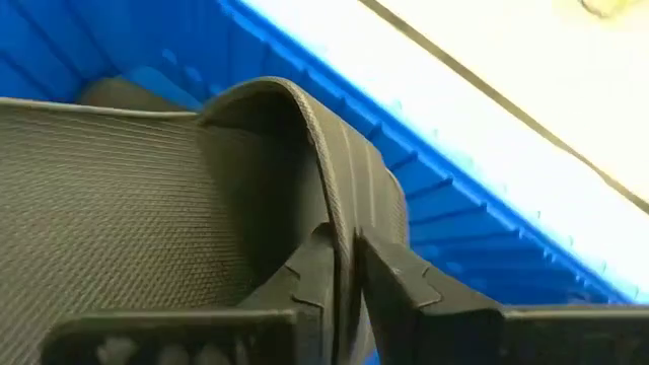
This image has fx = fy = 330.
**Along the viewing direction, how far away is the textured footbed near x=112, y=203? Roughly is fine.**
13 cm.

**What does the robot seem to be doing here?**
It seems to be picking up or placing a grey-brown item that looks like a sandal, at a blue bin.

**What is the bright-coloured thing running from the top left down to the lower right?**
A blue plastic bin or crate

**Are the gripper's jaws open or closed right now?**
They look closed, pinching a thin edge between them.

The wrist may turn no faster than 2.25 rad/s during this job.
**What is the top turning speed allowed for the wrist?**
2.25 rad/s

